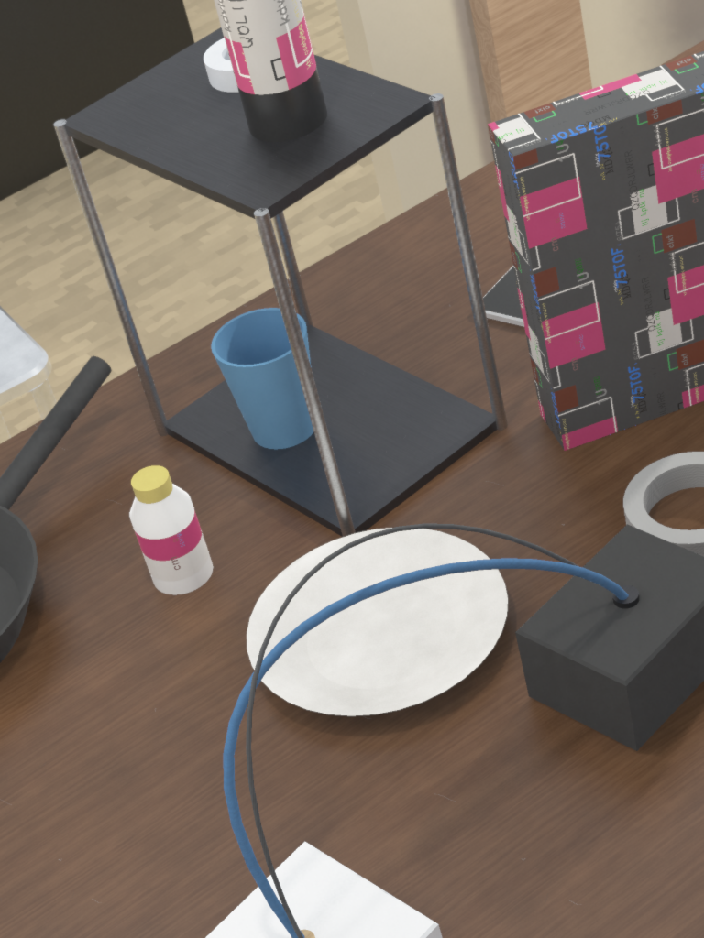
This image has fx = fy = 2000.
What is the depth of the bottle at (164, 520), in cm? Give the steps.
True span ≈ 10.9 cm
Edge pixels: (145, 467), (189, 591)
Apparent span = √((189 - 145)² + (591 - 467)²) = 132 px
Distance = focal length · true span / apparent span = 2000 · 10.9 / 132 = 165.2 cm
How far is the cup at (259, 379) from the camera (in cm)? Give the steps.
True span ≈ 11.6 cm
Edge pixels: (241, 314), (278, 448)
Apparent span = √((278 - 241)² + (448 - 314)²) = 139 px
Distance = focal length · true span / apparent span = 2000 · 11.6 / 139 = 166.9 cm
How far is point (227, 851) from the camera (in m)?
1.371
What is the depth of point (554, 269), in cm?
151.8
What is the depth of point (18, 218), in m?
3.986
